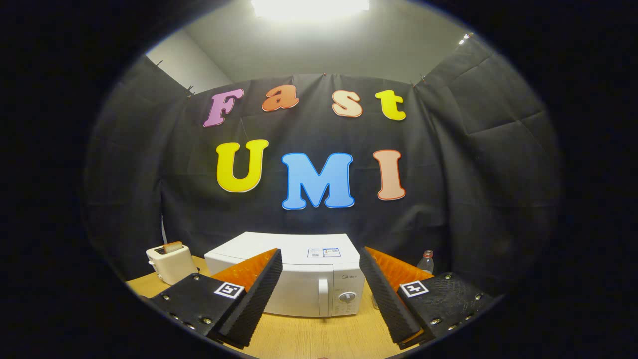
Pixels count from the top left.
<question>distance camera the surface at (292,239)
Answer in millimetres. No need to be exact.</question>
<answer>488 mm</answer>
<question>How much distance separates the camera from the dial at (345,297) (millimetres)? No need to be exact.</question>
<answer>283 mm</answer>
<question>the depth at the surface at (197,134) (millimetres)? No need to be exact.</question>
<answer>740 mm</answer>
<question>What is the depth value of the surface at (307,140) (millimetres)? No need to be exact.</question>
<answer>794 mm</answer>
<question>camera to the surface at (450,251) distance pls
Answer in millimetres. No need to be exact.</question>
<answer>539 mm</answer>
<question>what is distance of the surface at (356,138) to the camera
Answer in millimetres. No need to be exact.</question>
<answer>809 mm</answer>
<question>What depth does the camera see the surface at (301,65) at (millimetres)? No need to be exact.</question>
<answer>1615 mm</answer>
